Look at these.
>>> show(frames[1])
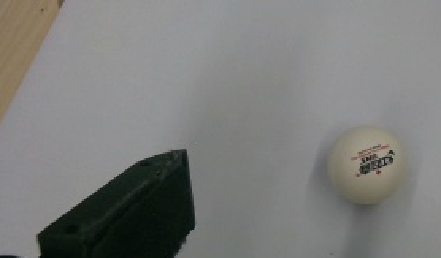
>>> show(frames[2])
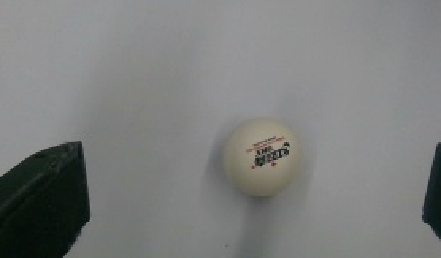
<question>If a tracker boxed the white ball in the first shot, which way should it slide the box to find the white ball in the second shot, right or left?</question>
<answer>Left.</answer>
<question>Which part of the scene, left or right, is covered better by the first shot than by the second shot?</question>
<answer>Left.</answer>
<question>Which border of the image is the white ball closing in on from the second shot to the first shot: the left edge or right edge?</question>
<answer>Right edge.</answer>
